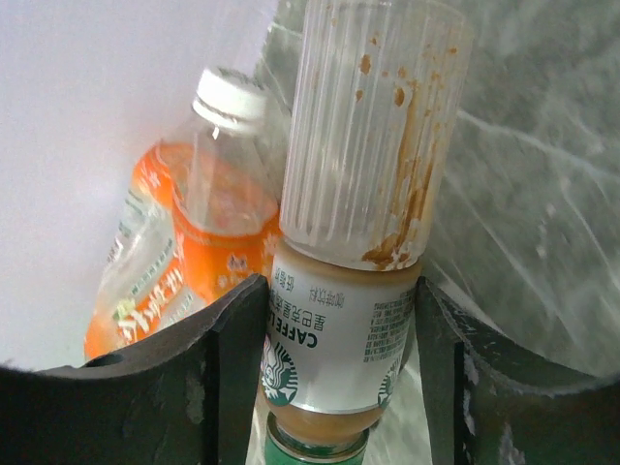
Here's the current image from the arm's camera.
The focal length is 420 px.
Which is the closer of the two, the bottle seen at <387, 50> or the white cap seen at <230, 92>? the bottle
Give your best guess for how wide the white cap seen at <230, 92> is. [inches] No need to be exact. 1 in
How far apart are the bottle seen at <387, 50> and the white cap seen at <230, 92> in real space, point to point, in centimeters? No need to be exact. 9 cm
